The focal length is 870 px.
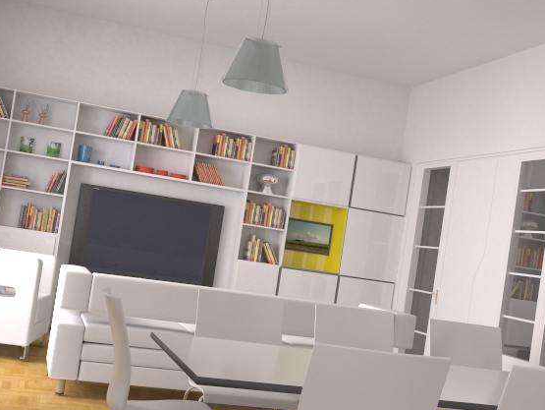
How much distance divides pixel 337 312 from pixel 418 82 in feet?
21.0

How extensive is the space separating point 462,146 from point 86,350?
5.15m

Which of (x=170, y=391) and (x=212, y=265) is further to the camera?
(x=212, y=265)

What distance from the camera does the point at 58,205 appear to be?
9903mm

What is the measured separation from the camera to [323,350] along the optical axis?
267cm

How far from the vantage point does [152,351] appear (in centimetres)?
607

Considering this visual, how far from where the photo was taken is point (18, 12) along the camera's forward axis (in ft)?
32.5

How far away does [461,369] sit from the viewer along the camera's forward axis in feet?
14.5

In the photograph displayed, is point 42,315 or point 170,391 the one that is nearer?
point 170,391

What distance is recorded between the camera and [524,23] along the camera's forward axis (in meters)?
7.66

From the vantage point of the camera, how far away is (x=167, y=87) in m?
10.3

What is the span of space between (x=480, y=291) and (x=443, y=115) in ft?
7.96

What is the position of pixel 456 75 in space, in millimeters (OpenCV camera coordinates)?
(2109, -1487, 9936)

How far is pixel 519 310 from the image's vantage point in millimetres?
7938

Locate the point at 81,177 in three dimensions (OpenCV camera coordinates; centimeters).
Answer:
(-216, -31, 998)

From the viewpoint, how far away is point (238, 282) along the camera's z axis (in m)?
10.1

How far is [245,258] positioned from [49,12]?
3556 mm

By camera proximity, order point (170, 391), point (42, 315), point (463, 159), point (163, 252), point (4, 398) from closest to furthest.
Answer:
1. point (4, 398)
2. point (170, 391)
3. point (42, 315)
4. point (463, 159)
5. point (163, 252)

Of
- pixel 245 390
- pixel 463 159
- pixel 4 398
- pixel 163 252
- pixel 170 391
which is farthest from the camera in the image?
pixel 163 252

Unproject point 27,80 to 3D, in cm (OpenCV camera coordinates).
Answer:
(-273, -139, 992)

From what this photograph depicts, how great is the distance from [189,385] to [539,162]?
3983mm

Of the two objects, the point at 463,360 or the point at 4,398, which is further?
the point at 4,398

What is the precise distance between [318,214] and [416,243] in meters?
1.26
